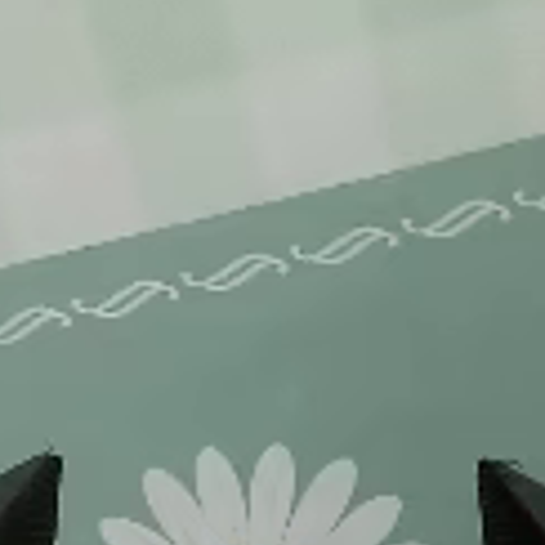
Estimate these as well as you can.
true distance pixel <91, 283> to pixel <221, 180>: 52 millimetres
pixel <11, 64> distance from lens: 325 millimetres
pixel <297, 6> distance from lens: 321 millimetres
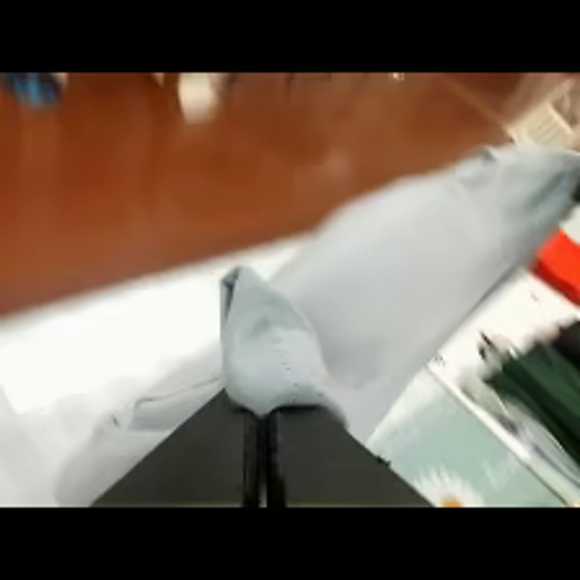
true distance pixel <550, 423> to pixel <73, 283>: 769 millimetres
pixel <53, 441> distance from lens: 709 millimetres
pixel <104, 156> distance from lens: 1084 millimetres
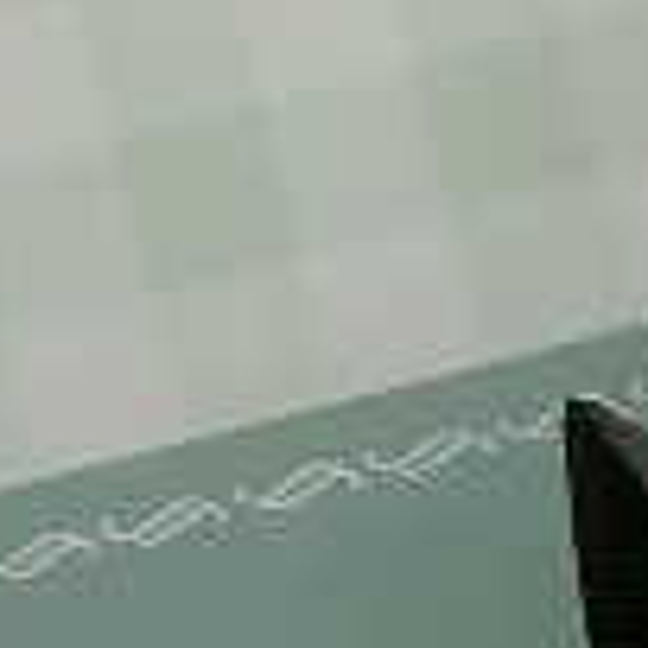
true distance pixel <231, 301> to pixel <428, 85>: 74 millimetres
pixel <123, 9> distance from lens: 376 millimetres
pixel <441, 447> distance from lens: 392 millimetres
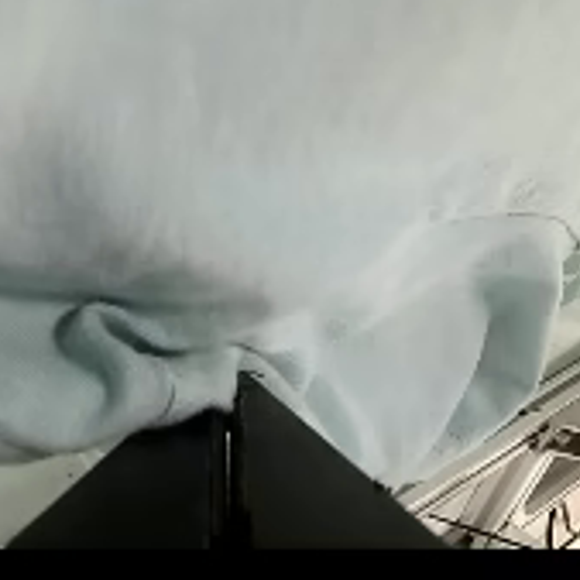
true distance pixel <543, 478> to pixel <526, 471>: 78 millimetres
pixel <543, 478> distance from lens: 507 millimetres
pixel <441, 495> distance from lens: 349 millimetres
